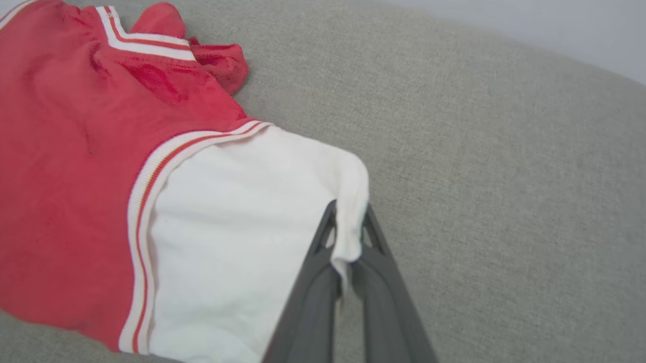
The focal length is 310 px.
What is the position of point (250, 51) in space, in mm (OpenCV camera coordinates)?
(-62, -113, 270)

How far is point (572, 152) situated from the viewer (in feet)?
0.740

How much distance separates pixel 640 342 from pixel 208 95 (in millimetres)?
325

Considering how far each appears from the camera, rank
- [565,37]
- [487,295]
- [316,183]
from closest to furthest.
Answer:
[316,183]
[487,295]
[565,37]

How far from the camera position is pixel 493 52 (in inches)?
11.19

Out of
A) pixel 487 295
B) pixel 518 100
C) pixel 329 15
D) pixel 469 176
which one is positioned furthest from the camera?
pixel 329 15

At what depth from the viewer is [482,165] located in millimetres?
217

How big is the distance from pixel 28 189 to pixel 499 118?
0.331 metres

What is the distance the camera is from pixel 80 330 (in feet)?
0.568

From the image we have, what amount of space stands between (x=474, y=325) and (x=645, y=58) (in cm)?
47.7

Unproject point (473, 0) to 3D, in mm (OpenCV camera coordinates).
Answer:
(212, -256, 414)

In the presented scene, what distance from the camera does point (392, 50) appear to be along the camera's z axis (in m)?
0.276

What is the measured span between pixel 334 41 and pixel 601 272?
275mm

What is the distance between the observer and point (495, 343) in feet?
0.546

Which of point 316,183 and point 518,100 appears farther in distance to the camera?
point 518,100

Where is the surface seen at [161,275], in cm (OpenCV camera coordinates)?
(-8.0, 4.7, 15.4)

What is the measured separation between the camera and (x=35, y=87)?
218 millimetres

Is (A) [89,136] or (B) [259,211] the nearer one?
(B) [259,211]

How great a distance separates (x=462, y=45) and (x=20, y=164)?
0.357 m

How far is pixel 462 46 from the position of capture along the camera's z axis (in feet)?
0.938

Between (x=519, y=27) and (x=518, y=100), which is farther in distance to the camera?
(x=519, y=27)

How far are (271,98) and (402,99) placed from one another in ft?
0.344

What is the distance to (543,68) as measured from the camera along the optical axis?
27.6 cm
